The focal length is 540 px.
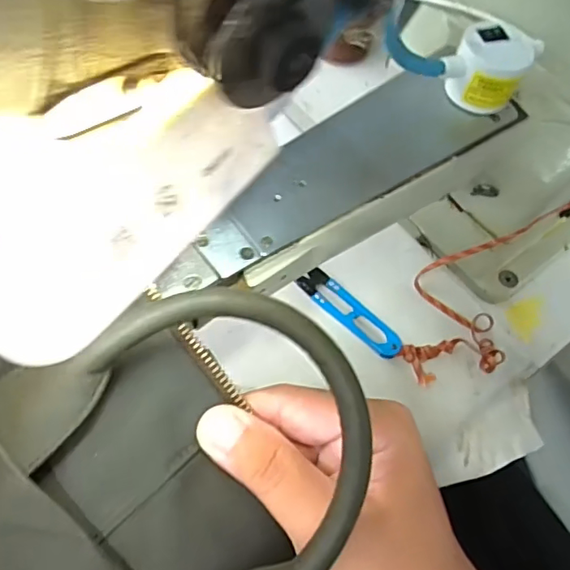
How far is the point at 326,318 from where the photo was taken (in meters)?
0.376

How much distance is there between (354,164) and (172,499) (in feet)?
0.577

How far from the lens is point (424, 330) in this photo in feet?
1.278

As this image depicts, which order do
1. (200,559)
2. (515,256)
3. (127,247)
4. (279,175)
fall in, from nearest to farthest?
1. (127,247)
2. (200,559)
3. (279,175)
4. (515,256)

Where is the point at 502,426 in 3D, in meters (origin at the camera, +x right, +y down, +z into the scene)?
(0.153, 0.100, 0.384)

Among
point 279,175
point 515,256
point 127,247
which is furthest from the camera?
point 515,256

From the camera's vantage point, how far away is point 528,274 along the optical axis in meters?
0.424

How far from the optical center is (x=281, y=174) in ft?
0.864

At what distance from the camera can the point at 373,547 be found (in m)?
0.194

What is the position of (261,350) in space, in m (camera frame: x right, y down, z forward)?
(-0.016, 0.043, 0.361)

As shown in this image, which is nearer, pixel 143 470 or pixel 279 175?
pixel 143 470

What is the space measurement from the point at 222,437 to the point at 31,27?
157 mm

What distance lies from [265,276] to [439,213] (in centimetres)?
20.9

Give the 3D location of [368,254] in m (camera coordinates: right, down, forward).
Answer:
(0.065, -0.024, 0.424)

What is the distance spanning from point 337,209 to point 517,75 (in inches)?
4.45

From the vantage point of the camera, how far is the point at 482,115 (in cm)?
29.1

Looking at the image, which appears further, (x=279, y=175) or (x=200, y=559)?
(x=279, y=175)

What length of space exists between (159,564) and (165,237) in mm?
144

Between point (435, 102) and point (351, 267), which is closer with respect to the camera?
point (435, 102)

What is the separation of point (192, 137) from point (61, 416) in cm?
12.0

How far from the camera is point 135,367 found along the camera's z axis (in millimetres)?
216

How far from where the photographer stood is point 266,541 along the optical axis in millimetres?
201

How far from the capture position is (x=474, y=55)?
271 millimetres
